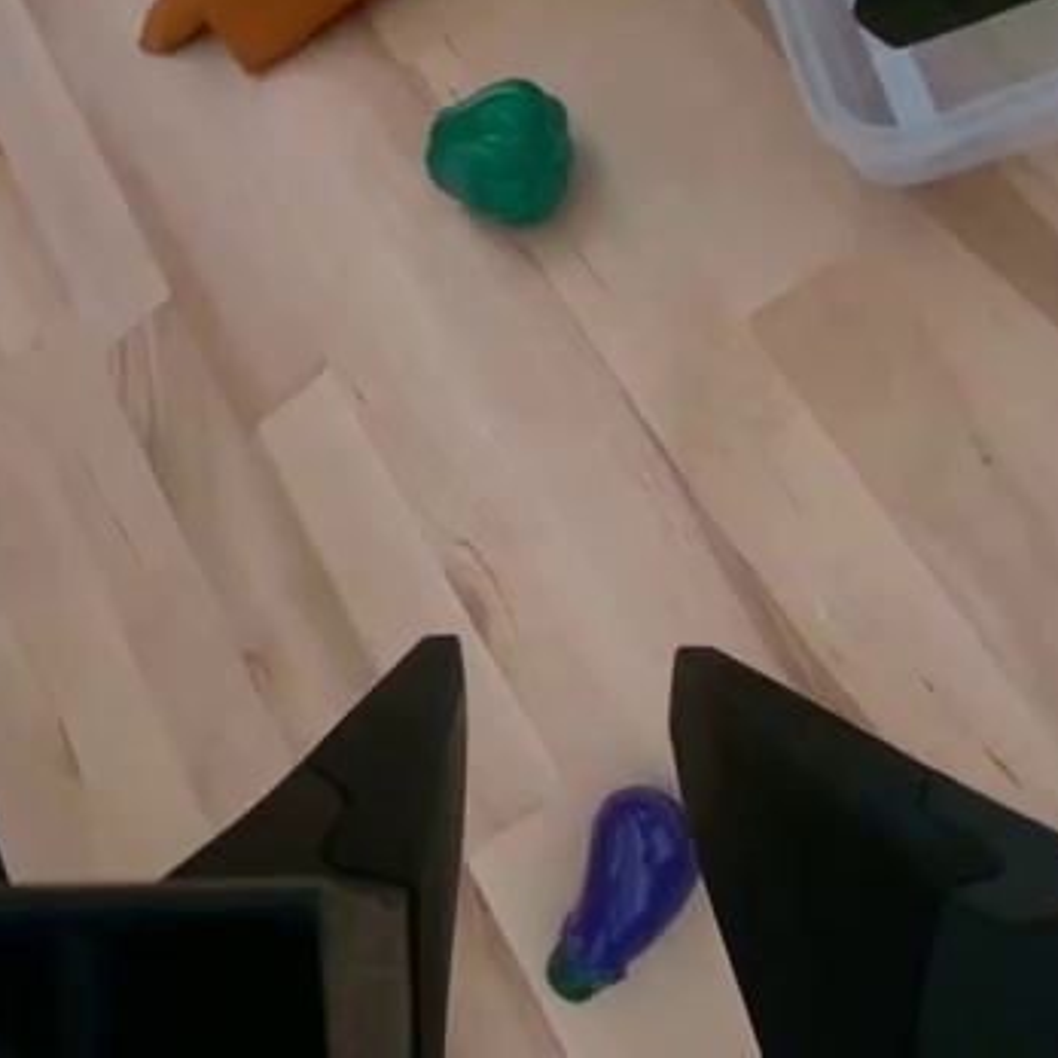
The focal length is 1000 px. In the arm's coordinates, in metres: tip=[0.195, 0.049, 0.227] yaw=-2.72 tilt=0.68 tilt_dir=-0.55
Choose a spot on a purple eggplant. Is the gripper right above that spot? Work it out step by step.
Purple eggplant: at (641, 873)
Spot straight below the gripper: (802, 704)
Error right in the image ≈ -0.047 m
Error up in the image ≈ -0.052 m
Image right, in the arm's axes = (cos(yaw), sin(yaw)) = (cos(-2.72), sin(-2.72)) = (-0.912, -0.409)
Image up, in the arm's axes = (-sin(yaw), cos(yaw)) = (0.409, -0.912)
Move = error right × image right + error up × image up = -0.047 × (-0.912, -0.409) + (-0.052) × (0.409, -0.912) = (0.022, 0.067) m
Goal = tip + move = (0.195, 0.049) + (0.022, 0.067) = (0.217, 0.116) m
Length of the move = √(0.022² + 0.067²) = 0.071 m
Lined up (within 0.02 m)? 0.071 ≥ 0.02, so no
